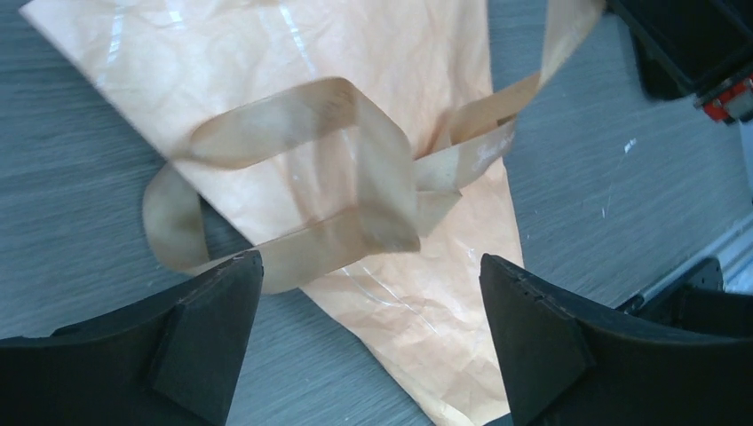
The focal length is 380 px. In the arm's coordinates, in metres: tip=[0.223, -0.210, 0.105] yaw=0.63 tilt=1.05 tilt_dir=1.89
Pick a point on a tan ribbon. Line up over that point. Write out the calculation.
Tan ribbon: pixel (297, 117)
Going straight down, the gripper lands at: (326, 259)
Error right in the image: about -0.019 m
Error up in the image: about 0.066 m
Image right, in the arm's axes = (cos(yaw), sin(yaw)) = (cos(0.63), sin(0.63)) = (0.808, 0.589)
Image up, in the arm's axes = (-sin(yaw), cos(yaw)) = (-0.589, 0.808)
Move = error right * image right + error up * image up = -0.019 * (0.808, 0.589) + 0.066 * (-0.589, 0.808) = (-0.054, 0.042) m
Goal = tip + move = (0.223, -0.210) + (-0.054, 0.042) = (0.169, -0.168) m
Distance to move = sqrt((-0.054)^2 + 0.042^2) = 0.068 m
Lined up to begin with (within 0.02 m)? 0.068 >= 0.02, so no
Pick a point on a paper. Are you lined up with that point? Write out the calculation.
Paper: pixel (320, 113)
Going straight down, the gripper lands at: (326, 259)
Error right in the image: about -0.008 m
Error up in the image: about 0.069 m
Image right, in the arm's axes = (cos(yaw), sin(yaw)) = (cos(0.63), sin(0.63)) = (0.808, 0.589)
Image up, in the arm's axes = (-sin(yaw), cos(yaw)) = (-0.589, 0.808)
Move = error right * image right + error up * image up = -0.008 * (0.808, 0.589) + 0.069 * (-0.589, 0.808) = (-0.047, 0.051) m
Goal = tip + move = (0.223, -0.210) + (-0.047, 0.051) = (0.176, -0.159) m
Distance to move = sqrt((-0.047)^2 + 0.051^2) = 0.069 m
Lined up (within 0.02 m)? 0.069 >= 0.02, so no
